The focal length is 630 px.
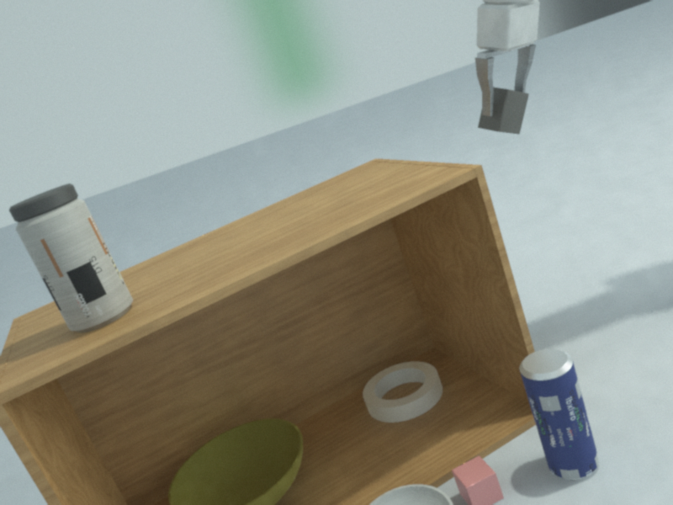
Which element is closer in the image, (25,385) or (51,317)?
(25,385)

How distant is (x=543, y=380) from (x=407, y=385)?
1.078ft

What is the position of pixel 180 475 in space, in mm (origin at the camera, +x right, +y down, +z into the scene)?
(-205, 293, 825)

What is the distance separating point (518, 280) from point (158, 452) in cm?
67.5

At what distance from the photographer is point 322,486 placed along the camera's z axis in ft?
2.56

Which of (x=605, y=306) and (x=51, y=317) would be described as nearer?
(x=51, y=317)

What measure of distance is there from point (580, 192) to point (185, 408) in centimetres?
102.8

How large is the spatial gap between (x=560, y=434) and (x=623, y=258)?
0.54m

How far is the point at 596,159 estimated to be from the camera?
1.63m

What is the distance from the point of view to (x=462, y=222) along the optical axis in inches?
29.34

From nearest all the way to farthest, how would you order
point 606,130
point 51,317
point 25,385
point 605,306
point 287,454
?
point 25,385 → point 51,317 → point 287,454 → point 605,306 → point 606,130

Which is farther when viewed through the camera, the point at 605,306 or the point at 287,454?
the point at 605,306

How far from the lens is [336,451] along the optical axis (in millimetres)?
837

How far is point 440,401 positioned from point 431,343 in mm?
152

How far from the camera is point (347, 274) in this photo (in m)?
0.92

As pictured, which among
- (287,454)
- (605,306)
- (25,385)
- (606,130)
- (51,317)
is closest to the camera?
(25,385)

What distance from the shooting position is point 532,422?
76.0cm

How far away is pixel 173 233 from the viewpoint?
8.845 ft

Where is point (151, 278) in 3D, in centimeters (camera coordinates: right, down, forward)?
(-21.1, 2.9, 71.7)

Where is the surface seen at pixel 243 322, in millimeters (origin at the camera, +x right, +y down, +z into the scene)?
(-130, 98, 876)

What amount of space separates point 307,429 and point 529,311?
40.6cm

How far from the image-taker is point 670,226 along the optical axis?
3.702 ft

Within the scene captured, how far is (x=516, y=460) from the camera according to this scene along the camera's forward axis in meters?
0.72
